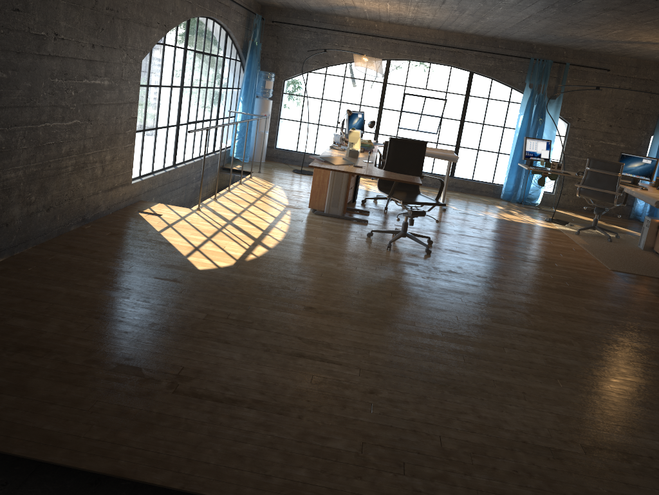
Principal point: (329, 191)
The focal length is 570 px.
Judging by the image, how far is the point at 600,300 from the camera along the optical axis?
4.76 meters

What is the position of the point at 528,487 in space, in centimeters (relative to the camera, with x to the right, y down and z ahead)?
(78, 116, 224)

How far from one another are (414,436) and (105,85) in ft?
12.0

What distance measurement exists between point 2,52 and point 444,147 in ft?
57.0

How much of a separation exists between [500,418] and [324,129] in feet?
69.5

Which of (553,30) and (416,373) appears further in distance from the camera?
(553,30)

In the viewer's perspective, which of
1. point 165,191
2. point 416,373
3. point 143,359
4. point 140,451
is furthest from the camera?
point 165,191

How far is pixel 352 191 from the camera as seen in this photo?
713 centimetres

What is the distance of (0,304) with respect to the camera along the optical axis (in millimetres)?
3083

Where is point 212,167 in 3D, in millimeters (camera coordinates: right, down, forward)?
(-1664, -344, 8050)

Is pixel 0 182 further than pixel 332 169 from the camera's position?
No

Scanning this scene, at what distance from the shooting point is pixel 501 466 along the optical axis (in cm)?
234

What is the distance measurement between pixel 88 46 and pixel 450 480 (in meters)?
3.82

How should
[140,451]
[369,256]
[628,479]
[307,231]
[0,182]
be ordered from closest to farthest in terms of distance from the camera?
[140,451] → [628,479] → [0,182] → [369,256] → [307,231]

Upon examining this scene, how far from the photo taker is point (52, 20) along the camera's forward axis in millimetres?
3806

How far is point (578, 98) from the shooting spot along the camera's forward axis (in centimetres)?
903

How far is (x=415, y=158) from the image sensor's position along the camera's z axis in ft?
18.7

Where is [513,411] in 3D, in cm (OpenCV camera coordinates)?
(90, 107, 279)

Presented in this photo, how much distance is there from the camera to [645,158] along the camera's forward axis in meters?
7.34

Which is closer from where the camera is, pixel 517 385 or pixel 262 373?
pixel 262 373

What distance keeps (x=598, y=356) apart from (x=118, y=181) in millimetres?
4119

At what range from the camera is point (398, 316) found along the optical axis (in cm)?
377

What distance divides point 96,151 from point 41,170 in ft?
2.46
